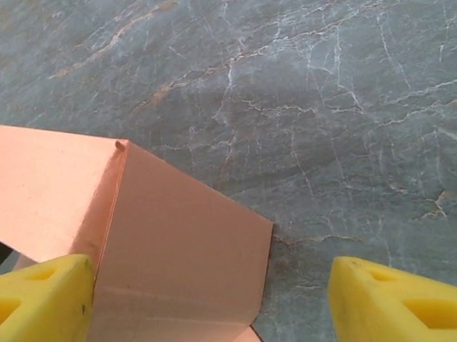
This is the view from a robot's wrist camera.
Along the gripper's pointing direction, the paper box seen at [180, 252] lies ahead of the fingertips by 26 millimetres.
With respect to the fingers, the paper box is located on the left.
